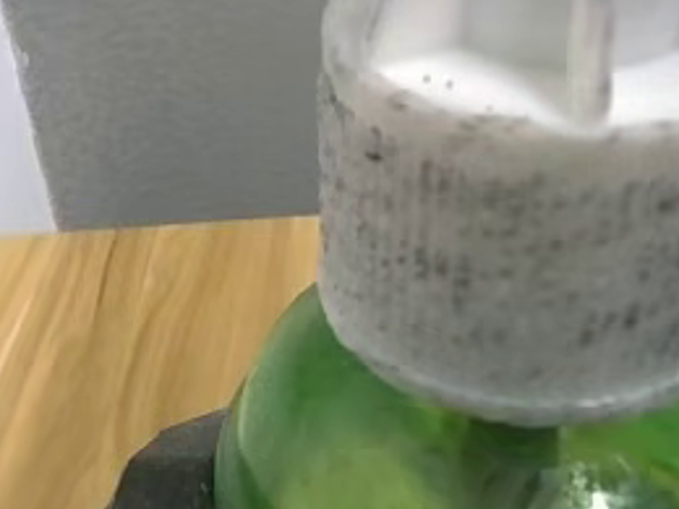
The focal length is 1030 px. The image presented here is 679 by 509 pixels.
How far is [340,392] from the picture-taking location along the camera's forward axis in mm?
64

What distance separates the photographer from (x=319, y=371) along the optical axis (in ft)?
0.214

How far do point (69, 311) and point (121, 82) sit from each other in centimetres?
28.3

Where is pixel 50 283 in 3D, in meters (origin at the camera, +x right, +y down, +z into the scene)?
(-0.151, 0.015, 0.547)

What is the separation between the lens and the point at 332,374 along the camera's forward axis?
0.064 meters

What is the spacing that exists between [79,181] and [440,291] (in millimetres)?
772

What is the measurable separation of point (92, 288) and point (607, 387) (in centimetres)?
50.4

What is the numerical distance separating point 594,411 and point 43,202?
75.7 centimetres

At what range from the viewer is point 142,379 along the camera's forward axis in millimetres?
463

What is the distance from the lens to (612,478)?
2.30 inches

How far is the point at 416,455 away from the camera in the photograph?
60mm

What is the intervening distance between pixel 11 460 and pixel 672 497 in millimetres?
399

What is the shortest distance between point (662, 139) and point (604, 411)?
0.015 meters

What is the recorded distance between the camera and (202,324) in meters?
0.500

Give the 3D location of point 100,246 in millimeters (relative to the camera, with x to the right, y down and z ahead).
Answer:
(-133, -4, 579)

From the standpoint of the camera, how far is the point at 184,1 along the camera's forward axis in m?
0.731

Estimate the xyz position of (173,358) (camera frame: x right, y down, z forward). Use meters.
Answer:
(-0.077, 0.048, 0.476)

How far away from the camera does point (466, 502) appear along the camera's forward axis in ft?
0.194
